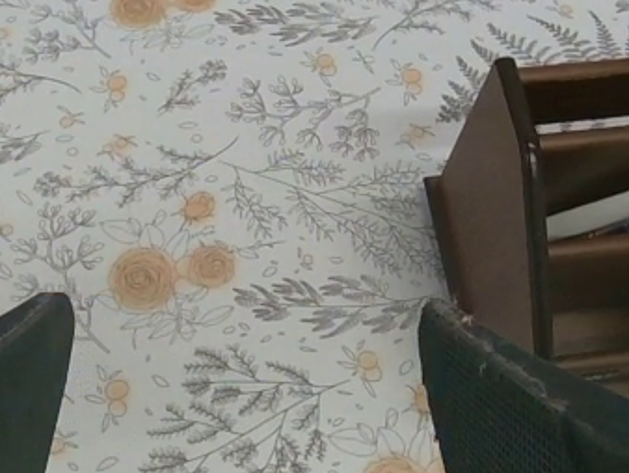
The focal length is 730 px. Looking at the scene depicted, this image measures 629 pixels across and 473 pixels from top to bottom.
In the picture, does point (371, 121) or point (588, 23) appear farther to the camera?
point (588, 23)

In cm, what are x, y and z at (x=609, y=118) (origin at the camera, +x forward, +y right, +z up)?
(36.9, 14.3, 5.8)

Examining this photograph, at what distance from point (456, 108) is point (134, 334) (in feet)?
0.814

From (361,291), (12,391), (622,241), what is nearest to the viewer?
(12,391)

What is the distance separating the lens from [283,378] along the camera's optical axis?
15.86 inches

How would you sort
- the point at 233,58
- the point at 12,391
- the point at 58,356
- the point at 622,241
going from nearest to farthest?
the point at 12,391 → the point at 58,356 → the point at 622,241 → the point at 233,58

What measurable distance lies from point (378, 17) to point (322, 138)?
0.105m

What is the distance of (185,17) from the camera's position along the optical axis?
49.7 centimetres

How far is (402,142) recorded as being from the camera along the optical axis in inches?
18.42

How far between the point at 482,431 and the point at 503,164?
235mm

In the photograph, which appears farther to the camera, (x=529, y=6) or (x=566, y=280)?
(x=529, y=6)

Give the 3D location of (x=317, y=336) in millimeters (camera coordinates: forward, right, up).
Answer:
(414, 1, -56)

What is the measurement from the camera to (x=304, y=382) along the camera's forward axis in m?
0.403

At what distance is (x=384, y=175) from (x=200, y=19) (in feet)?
0.558

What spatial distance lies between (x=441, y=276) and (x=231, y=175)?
14.0 cm

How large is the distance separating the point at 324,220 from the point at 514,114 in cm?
15.3

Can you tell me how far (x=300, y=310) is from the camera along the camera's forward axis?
419mm

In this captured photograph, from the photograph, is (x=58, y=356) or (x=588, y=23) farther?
(x=588, y=23)

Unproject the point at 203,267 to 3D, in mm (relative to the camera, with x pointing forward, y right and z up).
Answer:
(425, -65, -18)

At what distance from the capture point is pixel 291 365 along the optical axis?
1.333ft

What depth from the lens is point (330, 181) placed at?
1.487 feet

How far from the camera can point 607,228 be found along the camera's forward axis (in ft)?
1.171

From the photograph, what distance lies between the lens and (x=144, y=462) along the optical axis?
14.94 inches
